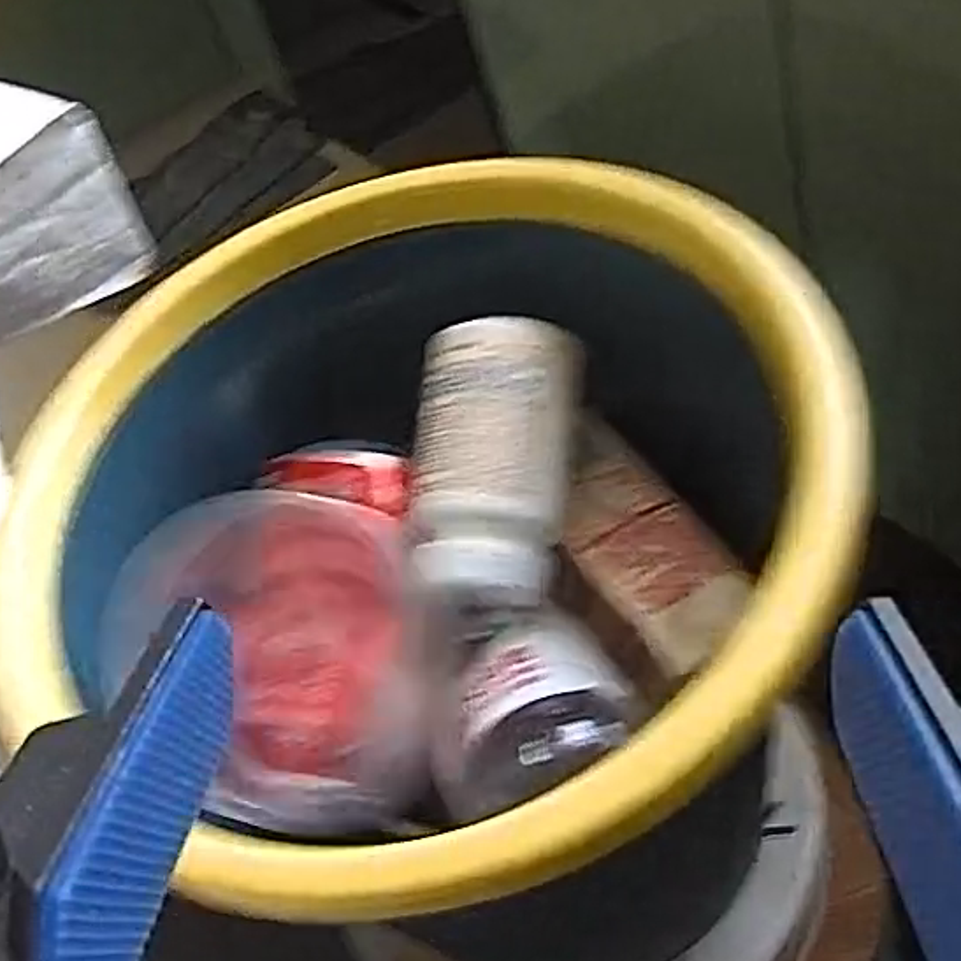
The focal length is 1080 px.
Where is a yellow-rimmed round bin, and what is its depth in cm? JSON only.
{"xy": [274, 345], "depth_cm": 35.4}
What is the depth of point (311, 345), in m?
0.360
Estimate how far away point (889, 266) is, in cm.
67.9
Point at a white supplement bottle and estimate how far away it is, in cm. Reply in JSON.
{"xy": [499, 399], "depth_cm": 32.8}
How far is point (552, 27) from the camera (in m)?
0.849
